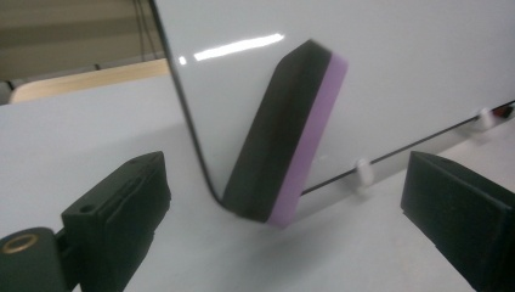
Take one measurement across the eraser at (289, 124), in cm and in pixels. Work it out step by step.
Physical span ~ 10.4 cm
Edges: (251, 219), (321, 45)
Apparent span = sqrt((321 - 251)**2 + (219 - 45)**2) = 188 px
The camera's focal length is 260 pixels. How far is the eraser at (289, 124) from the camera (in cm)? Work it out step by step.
Distance from the camera = focal length * physical span / apparent span = 260 * 10.4 / 188 = 14.4 cm
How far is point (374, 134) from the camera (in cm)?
22.6
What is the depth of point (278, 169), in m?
0.141
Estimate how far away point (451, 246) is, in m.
0.074
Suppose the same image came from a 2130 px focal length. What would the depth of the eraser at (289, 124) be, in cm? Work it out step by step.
Distance from the camera = focal length * physical span / apparent span = 2130 * 10.4 / 188 = 117.8 cm
